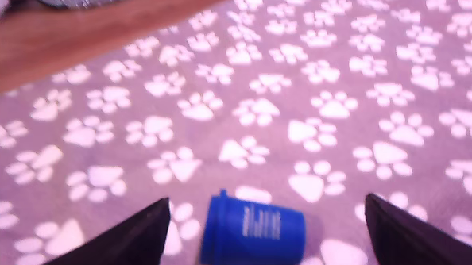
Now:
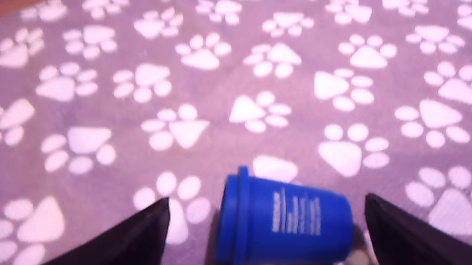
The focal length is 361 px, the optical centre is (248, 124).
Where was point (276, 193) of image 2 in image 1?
[246, 208]
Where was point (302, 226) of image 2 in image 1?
[265, 232]
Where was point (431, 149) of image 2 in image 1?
[379, 180]
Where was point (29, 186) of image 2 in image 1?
[56, 212]
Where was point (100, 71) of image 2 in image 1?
[116, 122]
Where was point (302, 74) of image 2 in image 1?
[279, 123]
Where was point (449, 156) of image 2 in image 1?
[393, 185]
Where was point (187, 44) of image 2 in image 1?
[188, 100]
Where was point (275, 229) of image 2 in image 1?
[244, 234]
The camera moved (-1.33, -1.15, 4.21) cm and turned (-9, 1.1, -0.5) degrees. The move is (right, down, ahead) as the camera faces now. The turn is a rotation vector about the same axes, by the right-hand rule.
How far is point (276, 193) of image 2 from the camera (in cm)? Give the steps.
In image 1: (246, 208)
Lens distortion: small
Without the rotation = (246, 208) rotated by (9, -1.1, 0.5) degrees = (239, 150)
Disparity in y = 150 - 193 = -43 px
Pixels from centre = 150 - 124 = 26 px
Depth = (focal length * move down - pixels from centre * move ahead) / disparity = (361 * (-1.15) - 26 * 4.21) / (-43) = (-415.15 - 109.46) / (-43) = -524.61 / (-43) = 12.2 cm
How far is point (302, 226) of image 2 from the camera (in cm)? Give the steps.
In image 1: (265, 232)
Lens distortion: small
Without the rotation = (265, 232) rotated by (9, -1.1, 0.5) degrees = (257, 173)
Disparity in y = 173 - 226 = -53 px
Pixels from centre = 173 - 124 = 49 px
Depth = (focal length * move down - pixels from centre * move ahead) / disparity = (361 * (-1.15) - 49 * 4.21) / (-53) = (-415.15 - 206.29) / (-53) = -621.44 / (-53) = 11.7 cm
